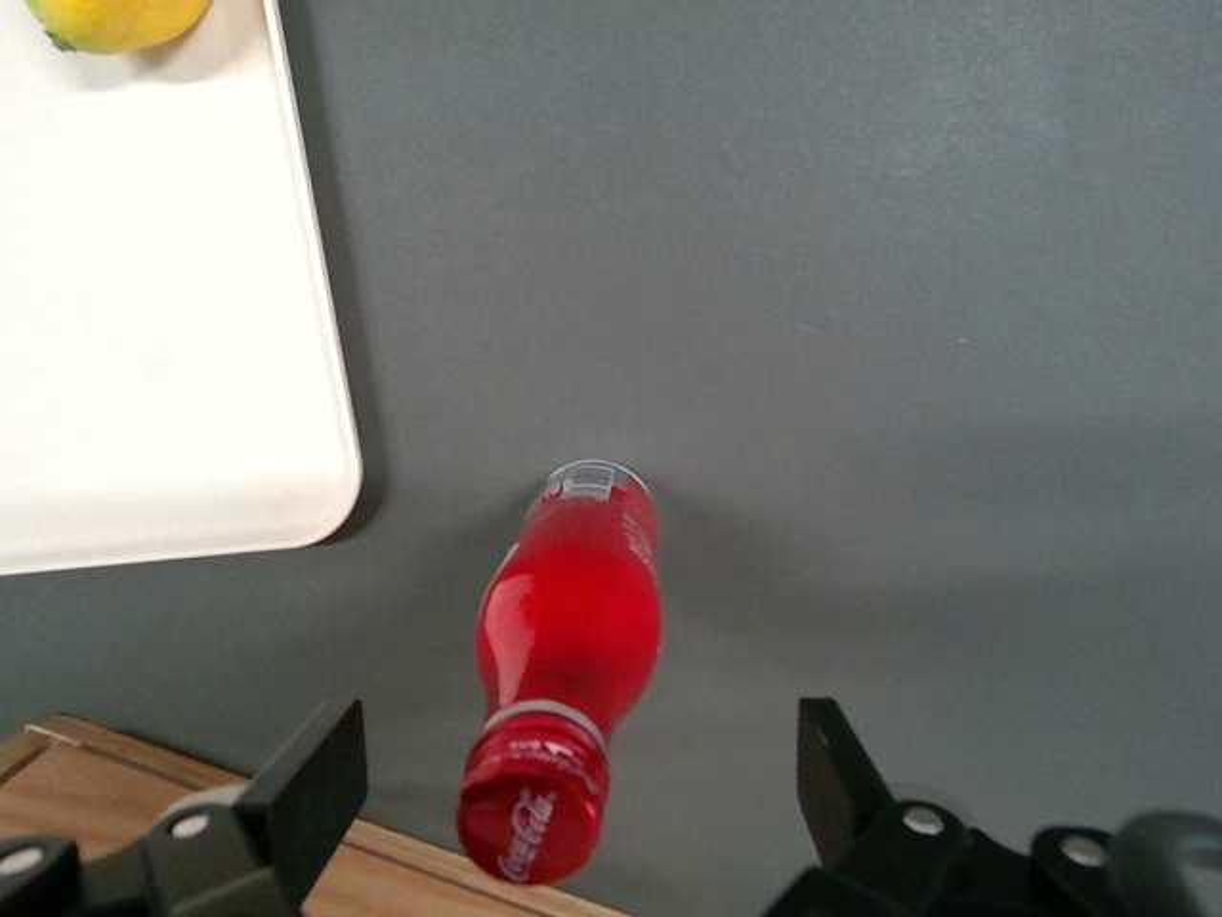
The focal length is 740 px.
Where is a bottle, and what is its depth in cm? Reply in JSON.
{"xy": [569, 612], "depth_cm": 18.4}
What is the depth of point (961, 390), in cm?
29.9
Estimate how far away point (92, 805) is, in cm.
29.6
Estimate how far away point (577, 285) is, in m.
0.292
